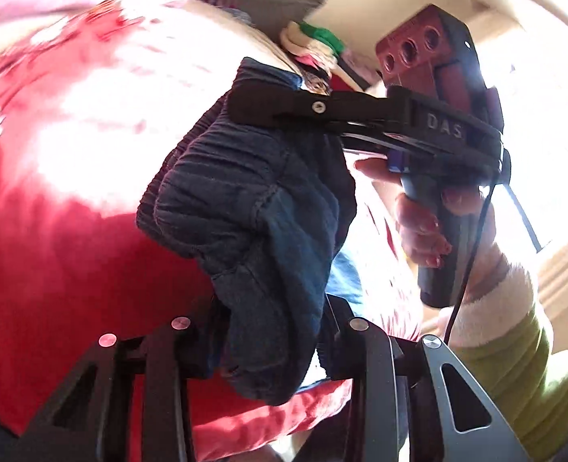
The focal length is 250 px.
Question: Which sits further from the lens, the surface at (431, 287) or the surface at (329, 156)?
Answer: The surface at (431, 287) is deeper.

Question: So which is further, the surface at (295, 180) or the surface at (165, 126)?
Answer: The surface at (165, 126), it's more distant.

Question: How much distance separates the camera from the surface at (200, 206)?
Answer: 3.2 inches or so.

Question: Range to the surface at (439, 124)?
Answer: Around 3.0 inches.

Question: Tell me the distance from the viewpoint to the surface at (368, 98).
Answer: The camera is 3.0 inches from the surface at (368, 98).

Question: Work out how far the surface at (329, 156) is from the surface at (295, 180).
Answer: They're about 0.7 inches apart.

